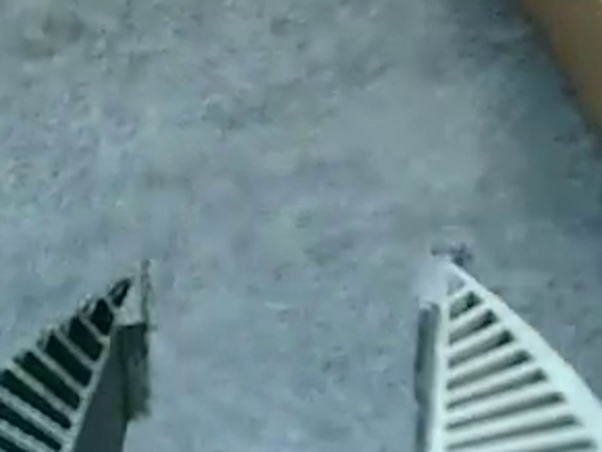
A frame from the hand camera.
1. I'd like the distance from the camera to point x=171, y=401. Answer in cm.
~22 cm
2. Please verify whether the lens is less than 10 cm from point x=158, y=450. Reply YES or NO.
NO
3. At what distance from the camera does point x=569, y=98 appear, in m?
~0.26 m
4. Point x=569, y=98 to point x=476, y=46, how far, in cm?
~3 cm
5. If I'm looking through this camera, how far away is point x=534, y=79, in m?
~0.27 m
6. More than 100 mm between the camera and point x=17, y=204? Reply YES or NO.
YES
